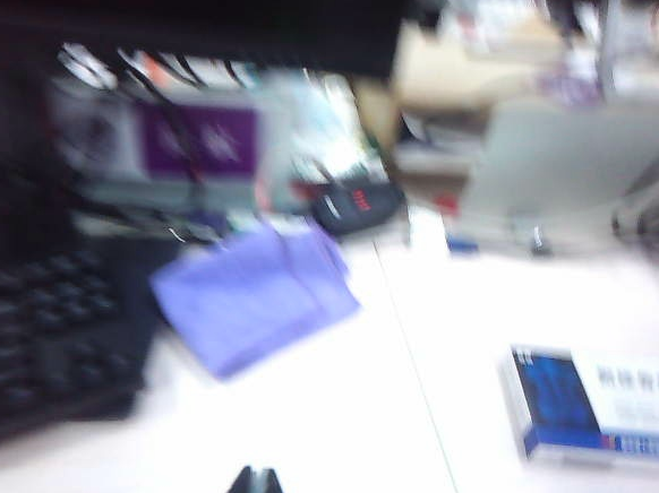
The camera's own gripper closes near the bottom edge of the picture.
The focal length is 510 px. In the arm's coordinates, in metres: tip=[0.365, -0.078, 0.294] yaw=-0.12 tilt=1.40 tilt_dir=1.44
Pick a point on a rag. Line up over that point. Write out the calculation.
Rag: at (254, 293)
Where the gripper would land: below the picture
Gap right in the picture ~ -0.030 m
Gap up in the picture ~ 0.302 m
Picture right, in the arm's axes = (cos(yaw), sin(yaw)) = (cos(-0.12), sin(-0.12)) = (0.993, -0.120)
Picture up, in the arm's axes = (-sin(yaw), cos(yaw)) = (0.120, 0.993)
Move = gap right * picture right + gap up * picture up = -0.030 * (0.993, -0.120) + 0.302 * (0.120, 0.993) = (0.006, 0.303) m
Goal = tip + move = (0.365, -0.078) + (0.006, 0.303) = (0.371, 0.225) m
Distance to move = sqrt(0.006**2 + 0.303**2) = 0.303 m
Lined up before moving (within 0.02 m)? 0.303 >= 0.02, so no
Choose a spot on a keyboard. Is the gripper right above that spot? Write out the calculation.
Keyboard: at (32, 349)
Where the gripper would land: below the picture
Gap right in the picture ~ -0.180 m
Gap up in the picture ~ 0.201 m
Picture right, in the arm's axes = (cos(yaw), sin(yaw)) = (cos(-0.12), sin(-0.12)) = (0.993, -0.120)
Picture up, in the arm's axes = (-sin(yaw), cos(yaw)) = (0.120, 0.993)
Move = gap right * picture right + gap up * picture up = -0.180 * (0.993, -0.120) + 0.201 * (0.120, 0.993) = (-0.155, 0.221) m
Goal = tip + move = (0.365, -0.078) + (-0.155, 0.221) = (0.210, 0.143) m
Distance to move = sqrt((-0.155)**2 + 0.221**2) = 0.270 m
Lined up (within 0.02 m)? 0.270 >= 0.02, so no
